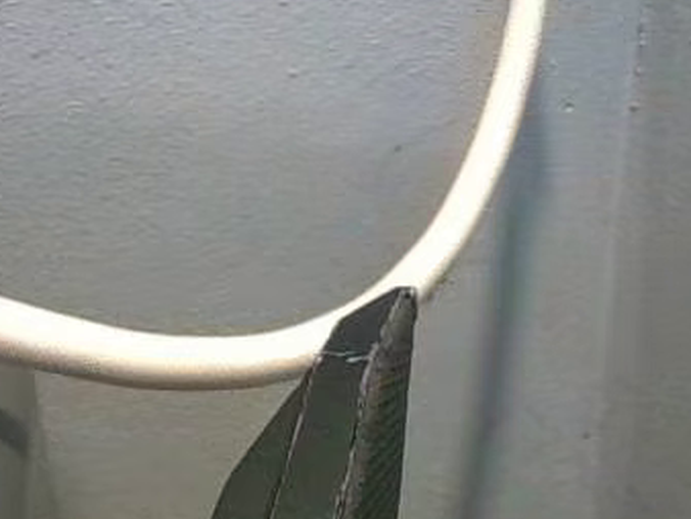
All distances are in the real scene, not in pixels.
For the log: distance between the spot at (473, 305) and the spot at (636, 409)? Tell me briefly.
Approximately 12.2 cm.
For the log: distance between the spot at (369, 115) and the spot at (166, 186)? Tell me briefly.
Approximately 10.5 cm.
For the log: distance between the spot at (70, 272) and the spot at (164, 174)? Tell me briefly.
Approximately 6.2 cm.
